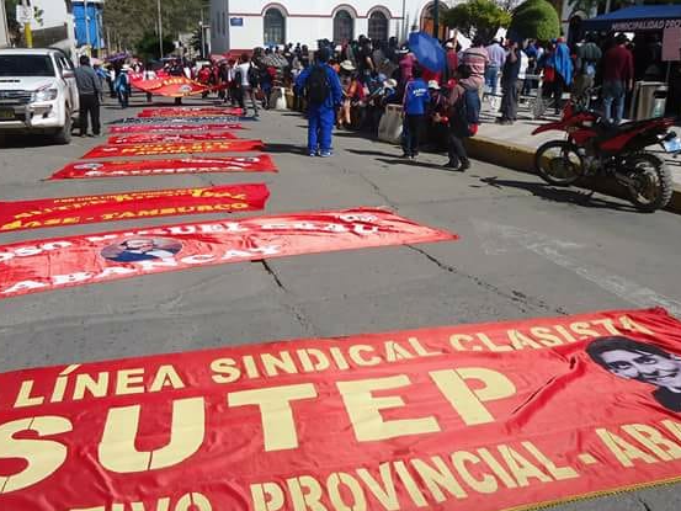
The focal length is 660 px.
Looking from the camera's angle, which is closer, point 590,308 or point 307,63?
point 590,308

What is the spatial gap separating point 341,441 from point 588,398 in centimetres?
138

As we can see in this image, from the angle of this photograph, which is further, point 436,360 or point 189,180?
point 189,180

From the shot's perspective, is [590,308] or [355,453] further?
[590,308]

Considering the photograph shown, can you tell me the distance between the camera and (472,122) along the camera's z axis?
10156 millimetres

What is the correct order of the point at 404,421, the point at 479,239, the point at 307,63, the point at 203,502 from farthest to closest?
1. the point at 307,63
2. the point at 479,239
3. the point at 404,421
4. the point at 203,502

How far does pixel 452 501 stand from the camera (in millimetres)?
2766

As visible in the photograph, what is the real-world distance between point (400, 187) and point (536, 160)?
209 cm

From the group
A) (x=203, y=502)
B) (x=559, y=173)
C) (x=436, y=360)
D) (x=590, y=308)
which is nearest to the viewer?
(x=203, y=502)

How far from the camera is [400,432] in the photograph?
10.5 ft

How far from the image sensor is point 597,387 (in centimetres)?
366

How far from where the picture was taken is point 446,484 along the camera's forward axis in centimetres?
286

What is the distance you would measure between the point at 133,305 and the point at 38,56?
1147 centimetres

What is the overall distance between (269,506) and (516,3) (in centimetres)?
5781

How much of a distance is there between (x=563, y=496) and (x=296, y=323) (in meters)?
2.13

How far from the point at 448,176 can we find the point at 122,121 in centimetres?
1188

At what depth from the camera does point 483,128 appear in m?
13.6

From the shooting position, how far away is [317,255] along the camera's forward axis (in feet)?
19.6

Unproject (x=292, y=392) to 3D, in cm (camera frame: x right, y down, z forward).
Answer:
(-26, 73, 354)

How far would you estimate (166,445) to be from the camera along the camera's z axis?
3.07m

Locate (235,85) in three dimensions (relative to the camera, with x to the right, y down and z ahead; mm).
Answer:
(-3386, -5497, 20972)

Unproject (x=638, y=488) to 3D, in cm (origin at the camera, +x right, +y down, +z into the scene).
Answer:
(128, 100, 287)

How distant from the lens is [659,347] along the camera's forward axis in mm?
4137
